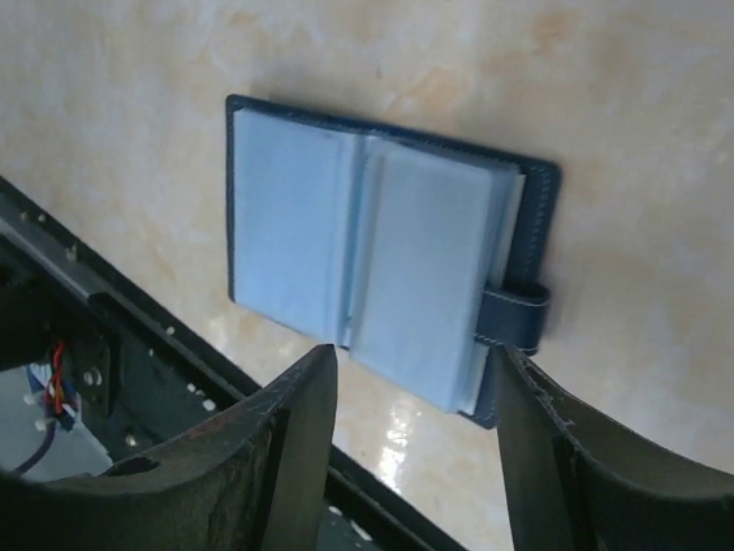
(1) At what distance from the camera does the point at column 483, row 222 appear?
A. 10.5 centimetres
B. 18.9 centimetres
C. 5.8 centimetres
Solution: B
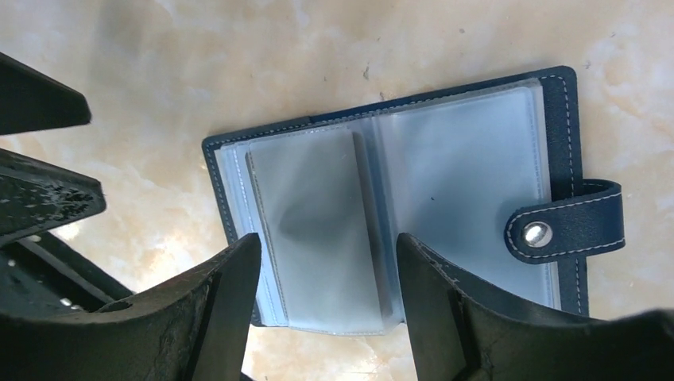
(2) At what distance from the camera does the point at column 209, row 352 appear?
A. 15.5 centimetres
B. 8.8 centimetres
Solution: B
